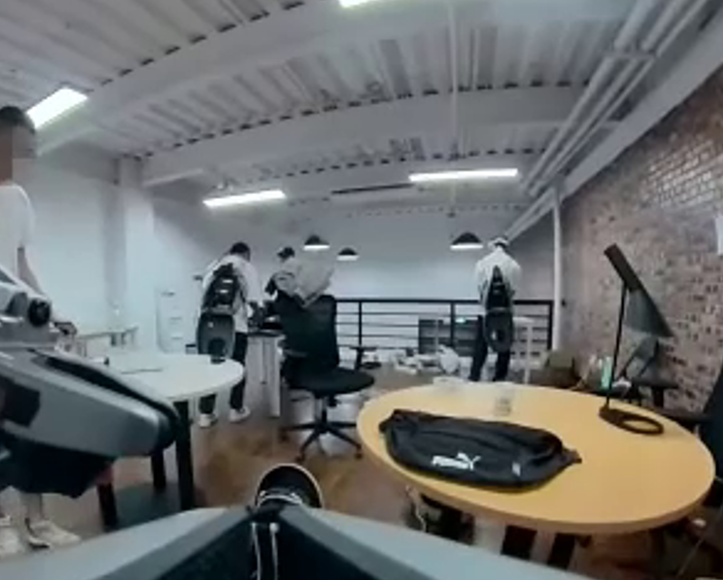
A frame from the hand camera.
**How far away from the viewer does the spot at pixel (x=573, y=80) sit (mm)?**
~3170mm

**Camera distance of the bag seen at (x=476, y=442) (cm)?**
~78.3cm

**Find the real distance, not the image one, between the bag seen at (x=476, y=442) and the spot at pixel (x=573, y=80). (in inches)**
~145.3in

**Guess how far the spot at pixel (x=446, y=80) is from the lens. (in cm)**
~336.5cm

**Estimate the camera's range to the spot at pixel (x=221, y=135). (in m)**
~4.085m

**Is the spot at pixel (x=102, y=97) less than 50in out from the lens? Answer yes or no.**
no

